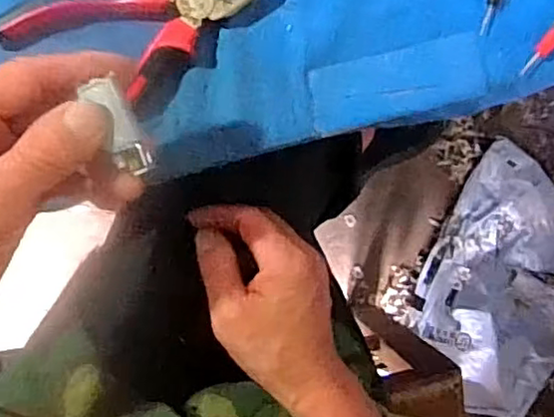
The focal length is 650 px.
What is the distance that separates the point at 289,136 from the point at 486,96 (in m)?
0.134

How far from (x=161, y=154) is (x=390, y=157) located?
1.878 ft

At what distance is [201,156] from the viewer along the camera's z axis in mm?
418

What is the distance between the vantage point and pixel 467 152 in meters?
1.058

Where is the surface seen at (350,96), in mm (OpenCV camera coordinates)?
(49, -71, 418)

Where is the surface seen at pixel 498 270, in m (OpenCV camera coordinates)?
(0.374, 0.105, 1.051)

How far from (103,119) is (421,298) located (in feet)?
2.623

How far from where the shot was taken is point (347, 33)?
0.416 metres

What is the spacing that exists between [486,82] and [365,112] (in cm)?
8.3

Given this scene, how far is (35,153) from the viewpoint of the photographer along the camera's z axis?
30.5 centimetres

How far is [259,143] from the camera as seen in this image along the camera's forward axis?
0.421 meters

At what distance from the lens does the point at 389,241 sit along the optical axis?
3.457ft

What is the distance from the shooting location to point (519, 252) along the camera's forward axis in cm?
105.6

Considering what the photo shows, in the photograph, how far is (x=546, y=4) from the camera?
1.362 ft

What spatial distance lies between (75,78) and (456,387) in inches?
18.99

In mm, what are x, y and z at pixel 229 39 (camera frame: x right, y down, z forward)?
(-26, -103, 415)

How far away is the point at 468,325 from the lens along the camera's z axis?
3.271ft

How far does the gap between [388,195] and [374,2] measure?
2.132 ft
